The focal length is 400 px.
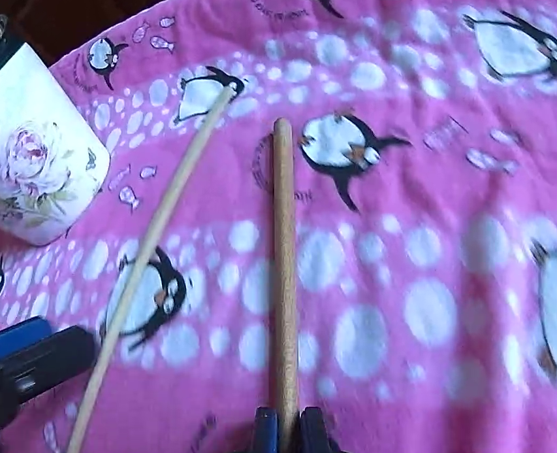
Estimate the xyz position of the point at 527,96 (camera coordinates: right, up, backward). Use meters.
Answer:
(0.115, 0.068, -0.158)

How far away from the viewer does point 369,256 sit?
5.60 inches

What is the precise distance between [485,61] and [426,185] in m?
0.091

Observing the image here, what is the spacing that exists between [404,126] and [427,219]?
0.179ft

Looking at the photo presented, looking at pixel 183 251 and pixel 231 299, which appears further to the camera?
pixel 183 251

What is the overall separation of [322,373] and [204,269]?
0.073 m

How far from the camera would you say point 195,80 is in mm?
272

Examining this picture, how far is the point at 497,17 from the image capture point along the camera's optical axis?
17.9 cm

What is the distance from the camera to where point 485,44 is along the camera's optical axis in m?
0.179

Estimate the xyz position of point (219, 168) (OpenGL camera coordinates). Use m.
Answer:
(-0.030, 0.031, -0.208)

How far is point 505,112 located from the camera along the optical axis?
158 millimetres

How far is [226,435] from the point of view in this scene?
123 millimetres

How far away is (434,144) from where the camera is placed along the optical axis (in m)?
0.162

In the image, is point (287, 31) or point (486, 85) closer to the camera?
point (486, 85)

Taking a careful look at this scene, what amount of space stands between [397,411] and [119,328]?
0.422ft

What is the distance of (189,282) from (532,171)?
0.492 ft

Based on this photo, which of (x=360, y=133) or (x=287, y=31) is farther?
(x=287, y=31)

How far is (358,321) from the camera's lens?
0.129 m

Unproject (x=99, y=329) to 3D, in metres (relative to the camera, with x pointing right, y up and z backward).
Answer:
(-0.088, -0.047, -0.179)

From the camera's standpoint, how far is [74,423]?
15.2cm

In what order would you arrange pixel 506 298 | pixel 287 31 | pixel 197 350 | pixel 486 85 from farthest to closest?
pixel 287 31 > pixel 486 85 > pixel 197 350 > pixel 506 298

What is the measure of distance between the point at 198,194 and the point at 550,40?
206 mm

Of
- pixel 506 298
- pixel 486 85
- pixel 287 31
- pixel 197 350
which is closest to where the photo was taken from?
pixel 506 298
